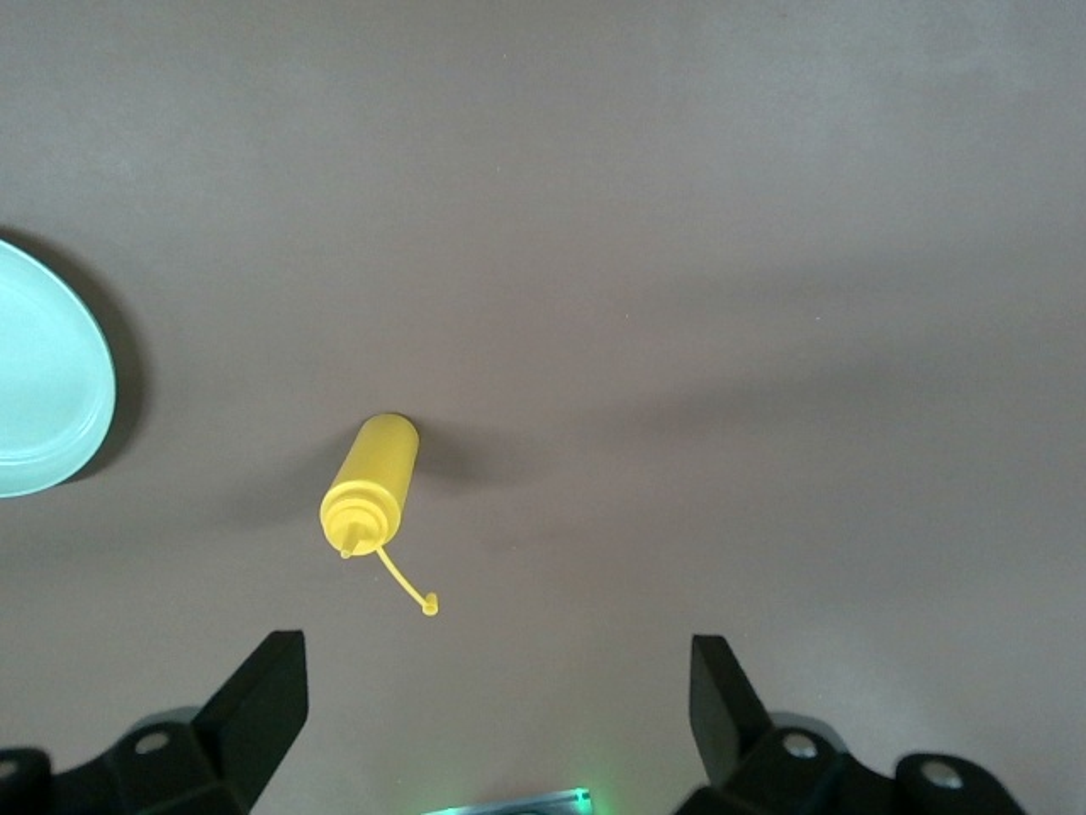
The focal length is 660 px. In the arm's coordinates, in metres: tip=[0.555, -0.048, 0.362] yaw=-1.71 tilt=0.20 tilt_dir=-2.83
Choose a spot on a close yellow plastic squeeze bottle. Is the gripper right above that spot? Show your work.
Close yellow plastic squeeze bottle: at (367, 493)
Spot straight below the gripper: (487, 353)
Error right in the picture ~ -0.073 m
Error up in the picture ~ -0.050 m
Picture right, in the arm's axes = (cos(yaw), sin(yaw)) = (cos(-1.71), sin(-1.71)) = (-0.139, -0.990)
Picture up, in the arm's axes = (-sin(yaw), cos(yaw)) = (0.990, -0.139)
Move = error right * picture right + error up * picture up = -0.073 * (-0.139, -0.990) + (-0.050) * (0.990, -0.139) = (-0.039, 0.079) m
Goal = tip + move = (0.555, -0.048) + (-0.039, 0.079) = (0.516, 0.031) m
Length of the move = sqrt((-0.039)**2 + 0.079**2) = 0.088 m
Lined up (within 0.02 m)? 0.088 >= 0.02, so no
